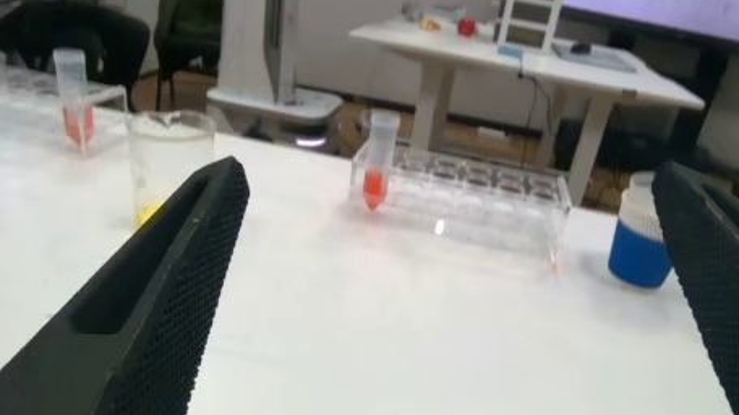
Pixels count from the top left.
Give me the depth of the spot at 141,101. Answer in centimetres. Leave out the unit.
312.4
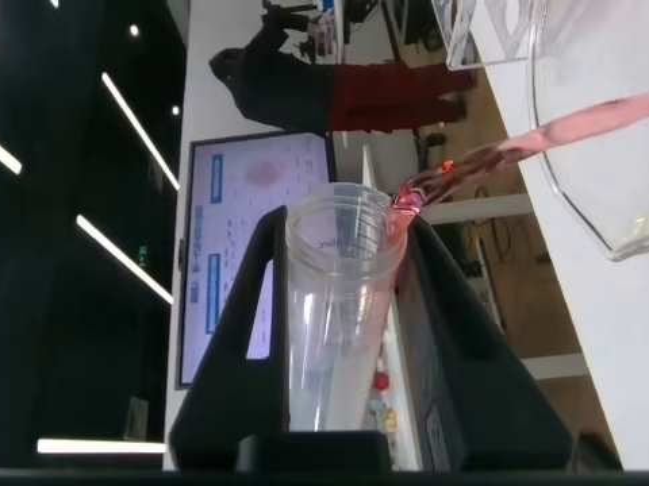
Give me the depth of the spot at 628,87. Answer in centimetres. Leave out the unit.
23.9
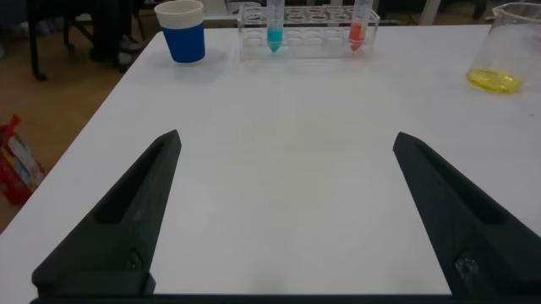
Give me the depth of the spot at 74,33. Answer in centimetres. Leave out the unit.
255.7
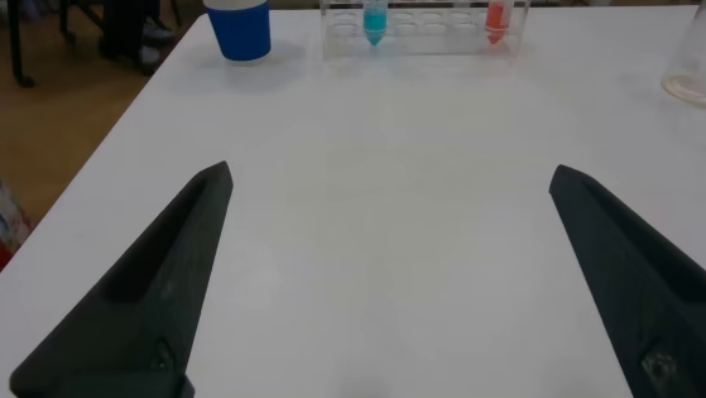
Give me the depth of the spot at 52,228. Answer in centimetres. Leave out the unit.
30.4
